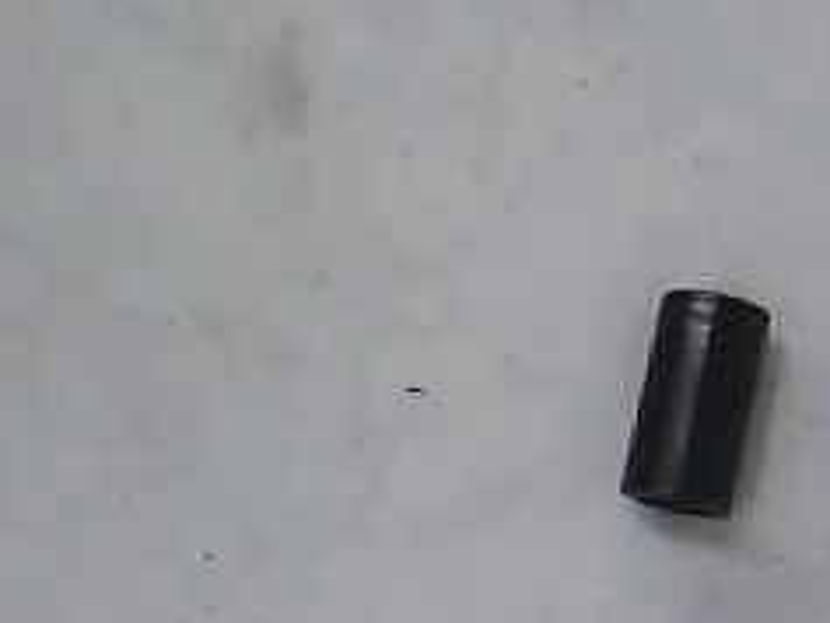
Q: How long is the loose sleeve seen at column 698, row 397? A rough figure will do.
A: 0.04 metres
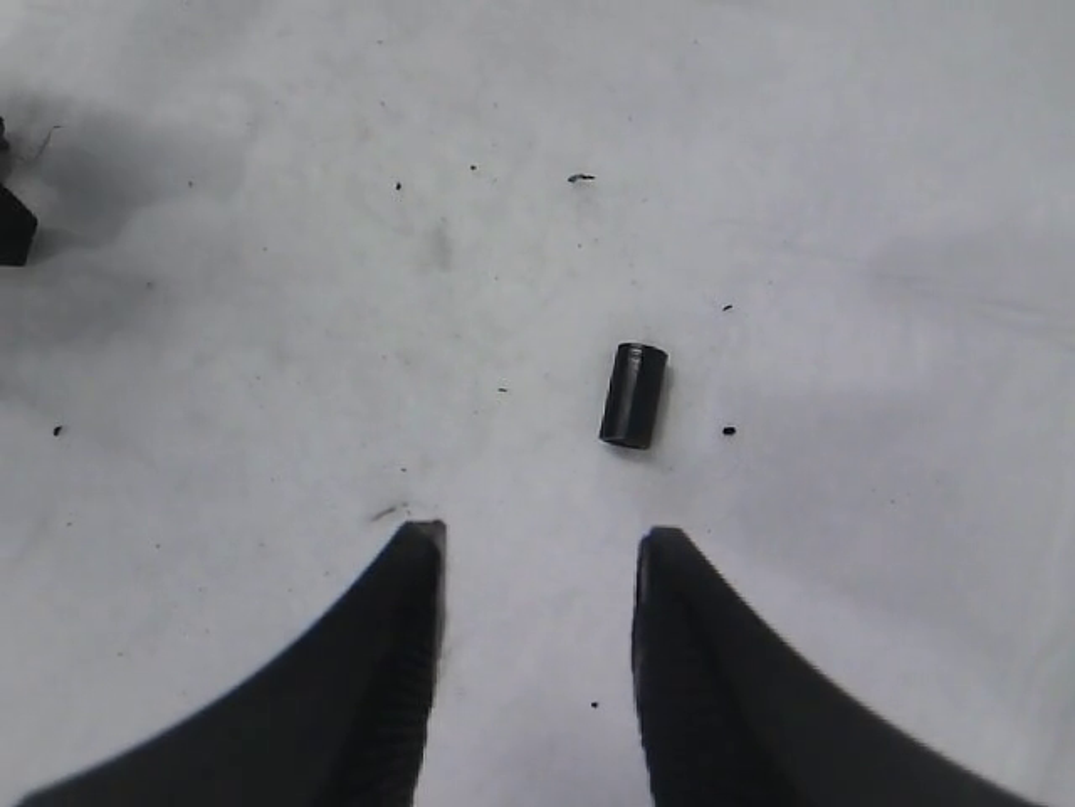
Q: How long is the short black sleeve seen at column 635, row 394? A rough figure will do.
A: 0.04 metres
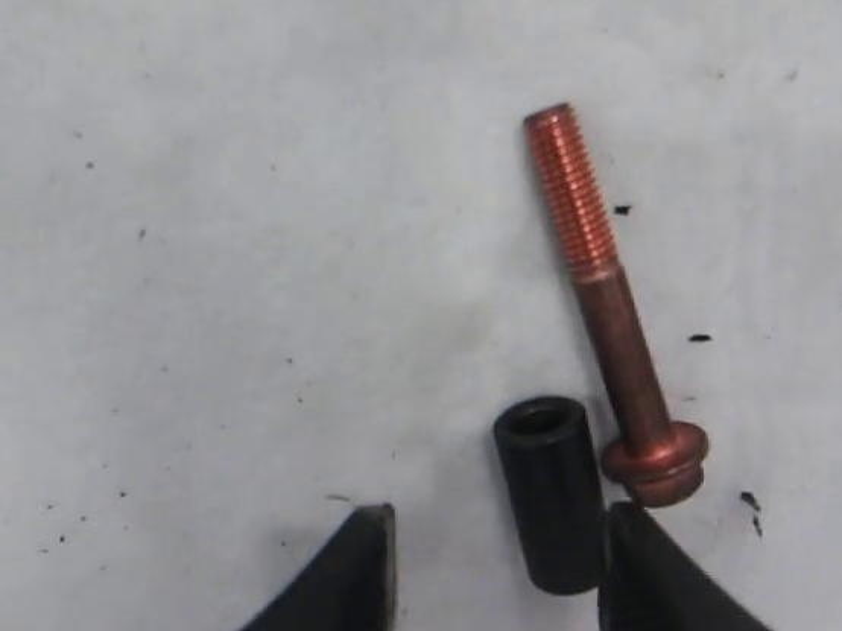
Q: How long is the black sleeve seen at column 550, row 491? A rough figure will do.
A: 0.04 metres
